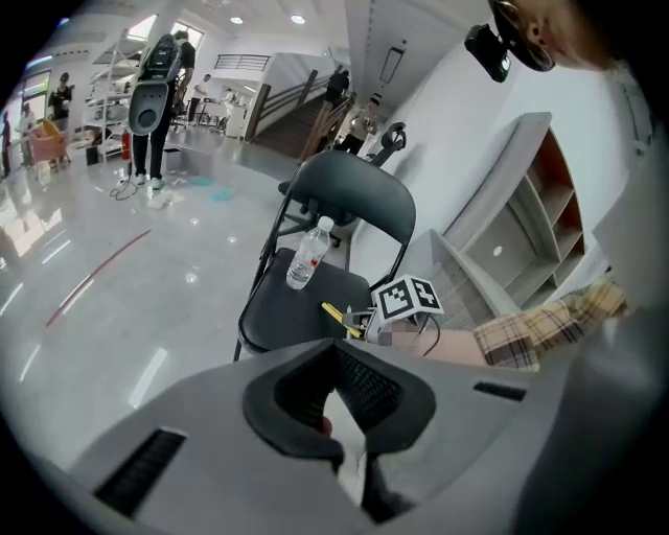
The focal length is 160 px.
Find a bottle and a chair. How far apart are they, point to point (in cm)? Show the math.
Bottle: pixel (307, 254), depth ≈ 37.0 cm
Chair: pixel (280, 313), depth ≈ 37.7 cm
Offset across the image ≈ 16.6 cm
Depth offset = 37.7 - 37.0 = 0.7 cm
Distance = √(offset across the image² + depth offset²) = √(16.6² + 0.7²) = 16.6 cm
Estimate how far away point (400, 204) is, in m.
0.493
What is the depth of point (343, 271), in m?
0.638
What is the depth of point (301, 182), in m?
0.429
